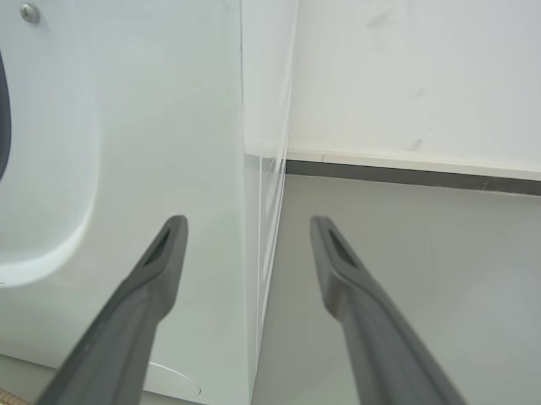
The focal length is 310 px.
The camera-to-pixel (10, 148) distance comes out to 19 cm.
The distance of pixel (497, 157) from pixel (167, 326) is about 82 cm.
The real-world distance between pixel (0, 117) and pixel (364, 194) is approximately 75 cm.
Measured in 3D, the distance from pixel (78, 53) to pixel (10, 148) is 10 cm.
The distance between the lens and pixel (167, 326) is 27 cm.
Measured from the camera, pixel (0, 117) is 17 cm away.
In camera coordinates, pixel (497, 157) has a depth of 76 cm.
